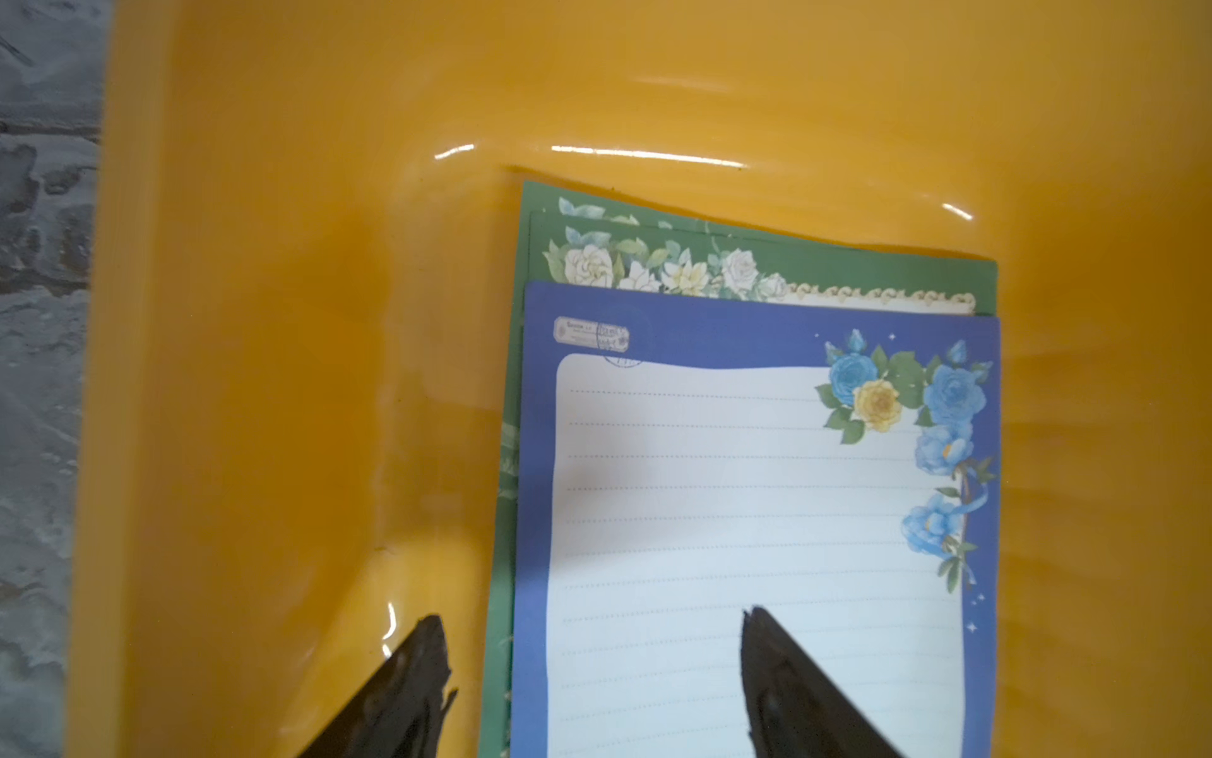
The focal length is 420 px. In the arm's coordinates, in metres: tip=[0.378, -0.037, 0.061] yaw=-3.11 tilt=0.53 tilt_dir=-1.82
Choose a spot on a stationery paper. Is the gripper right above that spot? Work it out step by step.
Stationery paper: pixel (721, 499)
Where the gripper would land: (577, 568)
Offset right in the picture ≈ 0.048 m
Offset up in the picture ≈ 0.018 m
Picture right, in the arm's axes = (cos(yaw), sin(yaw)) = (cos(-3.11), sin(-3.11)) = (-1.000, -0.032)
Picture up, in the arm's axes = (-sin(yaw), cos(yaw)) = (0.032, -1.000)
Move = offset right × picture right + offset up × picture up = 0.048 × (-1.000, -0.032) + 0.018 × (0.032, -1.000) = (-0.047, -0.020) m
Goal = tip + move = (0.378, -0.037) + (-0.047, -0.020) = (0.331, -0.057) m
Length of the move = √((-0.047)² + (-0.020)²) = 0.051 m
Lined up (within 0.02 m)? 0.051 ≥ 0.02, so no
